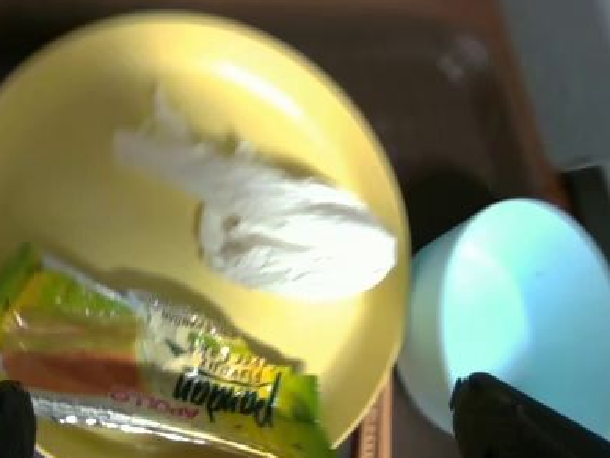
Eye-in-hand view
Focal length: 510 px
Going by the photo, to move the small white cup to where the snack wrapper is, would you go right or left?
left
The snack wrapper is the goal; which way does the small white cup move relative to the camera: farther or closer?
closer
